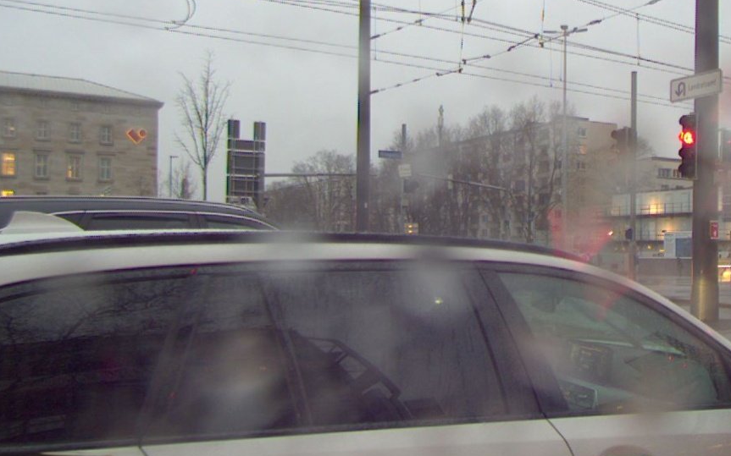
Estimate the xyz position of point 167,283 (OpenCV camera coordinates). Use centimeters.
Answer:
(-47, 13, 206)

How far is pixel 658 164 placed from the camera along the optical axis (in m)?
14.7

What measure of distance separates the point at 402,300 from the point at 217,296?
1.74ft

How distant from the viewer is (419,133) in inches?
922

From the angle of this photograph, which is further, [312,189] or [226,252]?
[312,189]

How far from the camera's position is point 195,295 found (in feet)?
6.88

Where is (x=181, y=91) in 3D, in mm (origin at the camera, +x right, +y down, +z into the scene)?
(-4854, -3496, 22876)

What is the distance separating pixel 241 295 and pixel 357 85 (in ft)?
78.5

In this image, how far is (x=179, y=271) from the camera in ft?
6.81

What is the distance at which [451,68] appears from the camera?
23.1 metres

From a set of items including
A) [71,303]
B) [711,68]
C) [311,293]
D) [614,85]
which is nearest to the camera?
[71,303]

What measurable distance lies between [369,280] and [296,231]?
0.24m

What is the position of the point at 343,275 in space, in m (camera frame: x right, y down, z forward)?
(-0.06, 0.13, 2.33)

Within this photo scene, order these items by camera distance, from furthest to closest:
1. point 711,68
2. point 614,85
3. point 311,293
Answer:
point 614,85 > point 711,68 > point 311,293

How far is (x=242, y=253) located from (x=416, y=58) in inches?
848

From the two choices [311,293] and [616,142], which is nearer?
[311,293]

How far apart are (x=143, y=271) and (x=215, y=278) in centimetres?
17

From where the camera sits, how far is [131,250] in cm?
203

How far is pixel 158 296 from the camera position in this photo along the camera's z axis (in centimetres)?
209

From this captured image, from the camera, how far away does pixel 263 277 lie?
85.8 inches

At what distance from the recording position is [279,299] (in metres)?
2.18

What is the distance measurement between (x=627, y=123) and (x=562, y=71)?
6.45 ft

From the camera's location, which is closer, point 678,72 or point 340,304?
point 340,304
